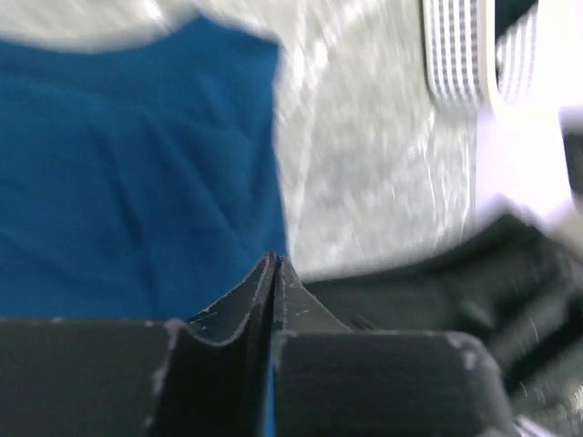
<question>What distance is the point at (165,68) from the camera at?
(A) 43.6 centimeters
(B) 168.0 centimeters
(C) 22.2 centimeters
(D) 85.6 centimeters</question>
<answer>C</answer>
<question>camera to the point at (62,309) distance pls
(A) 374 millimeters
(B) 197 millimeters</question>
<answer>B</answer>
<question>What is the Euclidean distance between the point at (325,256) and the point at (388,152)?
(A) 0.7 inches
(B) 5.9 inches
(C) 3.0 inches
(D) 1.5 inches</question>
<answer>B</answer>
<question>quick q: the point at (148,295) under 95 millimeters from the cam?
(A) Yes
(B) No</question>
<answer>B</answer>
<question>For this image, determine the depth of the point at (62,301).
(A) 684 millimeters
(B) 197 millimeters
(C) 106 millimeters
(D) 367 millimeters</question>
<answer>B</answer>
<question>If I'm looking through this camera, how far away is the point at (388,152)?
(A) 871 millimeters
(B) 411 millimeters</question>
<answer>B</answer>
